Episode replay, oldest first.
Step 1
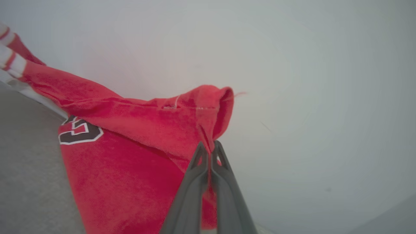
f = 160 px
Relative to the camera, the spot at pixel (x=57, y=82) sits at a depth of 17cm.
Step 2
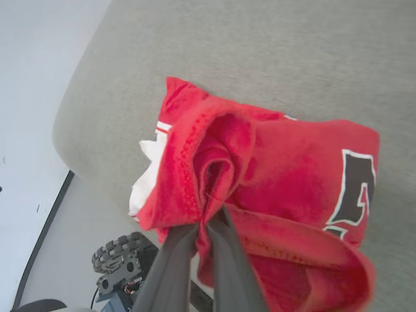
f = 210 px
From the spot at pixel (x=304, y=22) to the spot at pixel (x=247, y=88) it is 9cm.
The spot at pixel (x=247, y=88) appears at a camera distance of 24cm.
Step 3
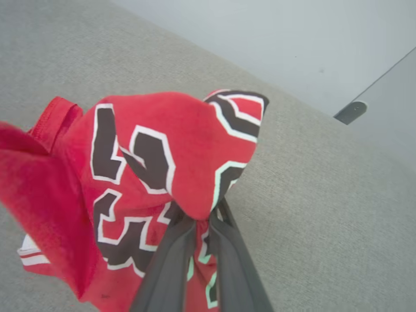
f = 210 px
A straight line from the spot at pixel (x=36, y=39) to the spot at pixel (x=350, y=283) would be 50cm long.
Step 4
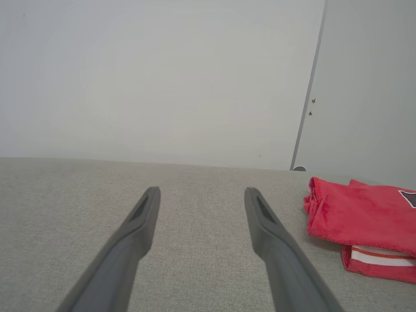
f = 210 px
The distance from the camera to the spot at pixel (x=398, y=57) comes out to 62cm.
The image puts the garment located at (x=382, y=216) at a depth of 27cm.
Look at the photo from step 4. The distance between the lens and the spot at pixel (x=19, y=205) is 32cm.
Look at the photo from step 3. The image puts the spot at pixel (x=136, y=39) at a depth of 32cm.
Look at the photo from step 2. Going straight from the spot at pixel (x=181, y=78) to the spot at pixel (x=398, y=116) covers 24cm.
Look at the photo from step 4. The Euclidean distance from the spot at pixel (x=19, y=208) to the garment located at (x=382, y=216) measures 52cm.
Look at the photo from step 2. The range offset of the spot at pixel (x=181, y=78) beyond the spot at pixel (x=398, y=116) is 12cm.
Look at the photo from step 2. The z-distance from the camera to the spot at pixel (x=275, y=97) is 22cm.
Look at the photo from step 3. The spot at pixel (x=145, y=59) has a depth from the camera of 31cm.
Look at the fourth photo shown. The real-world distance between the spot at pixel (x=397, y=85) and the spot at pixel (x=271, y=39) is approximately 43cm.
